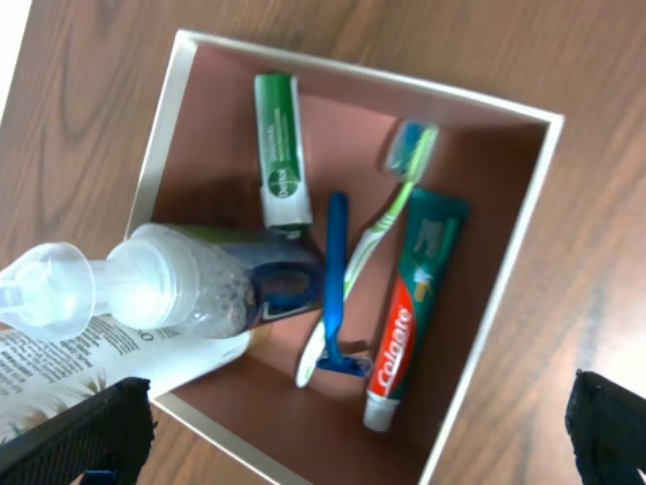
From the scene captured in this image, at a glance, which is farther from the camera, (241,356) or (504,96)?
(241,356)

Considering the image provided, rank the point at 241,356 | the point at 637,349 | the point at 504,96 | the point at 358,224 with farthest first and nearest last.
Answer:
the point at 241,356 → the point at 358,224 → the point at 504,96 → the point at 637,349

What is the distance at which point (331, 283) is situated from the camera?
0.267m

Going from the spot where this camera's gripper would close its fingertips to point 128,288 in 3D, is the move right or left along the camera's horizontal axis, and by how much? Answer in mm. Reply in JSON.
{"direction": "left", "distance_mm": 83}

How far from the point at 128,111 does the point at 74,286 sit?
0.259 m

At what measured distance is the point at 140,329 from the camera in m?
0.213

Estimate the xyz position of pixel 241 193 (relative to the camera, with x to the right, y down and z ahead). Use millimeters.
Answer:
(-56, -34, 306)

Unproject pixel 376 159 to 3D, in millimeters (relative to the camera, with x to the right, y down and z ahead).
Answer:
(34, -52, 274)

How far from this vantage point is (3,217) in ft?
1.473

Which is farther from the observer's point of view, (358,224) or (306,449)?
(358,224)

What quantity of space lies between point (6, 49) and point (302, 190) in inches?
14.62

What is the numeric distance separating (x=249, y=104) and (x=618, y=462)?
255mm

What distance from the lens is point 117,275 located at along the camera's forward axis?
0.581 ft

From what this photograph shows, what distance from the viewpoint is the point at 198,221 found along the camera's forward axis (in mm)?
281

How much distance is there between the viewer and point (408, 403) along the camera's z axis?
265 millimetres

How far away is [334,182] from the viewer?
0.286 m

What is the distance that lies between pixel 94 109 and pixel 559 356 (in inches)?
15.94

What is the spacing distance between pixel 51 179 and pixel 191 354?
28.2 cm

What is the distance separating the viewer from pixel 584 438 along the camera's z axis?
0.076 metres

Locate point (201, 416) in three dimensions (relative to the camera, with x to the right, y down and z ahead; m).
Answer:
(-0.063, 0.091, 0.231)

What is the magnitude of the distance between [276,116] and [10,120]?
1.145 feet

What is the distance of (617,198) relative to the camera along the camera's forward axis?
0.713 ft

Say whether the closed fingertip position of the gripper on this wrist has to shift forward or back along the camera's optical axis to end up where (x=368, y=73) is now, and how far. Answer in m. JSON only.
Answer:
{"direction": "forward", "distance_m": 0.085}

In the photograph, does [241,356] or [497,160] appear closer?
[497,160]

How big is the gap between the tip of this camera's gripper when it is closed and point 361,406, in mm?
196

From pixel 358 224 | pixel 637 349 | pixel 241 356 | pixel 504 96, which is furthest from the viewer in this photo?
pixel 241 356

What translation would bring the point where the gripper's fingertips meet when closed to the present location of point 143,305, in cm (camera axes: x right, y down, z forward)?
(-8.0, -0.8, 9.1)
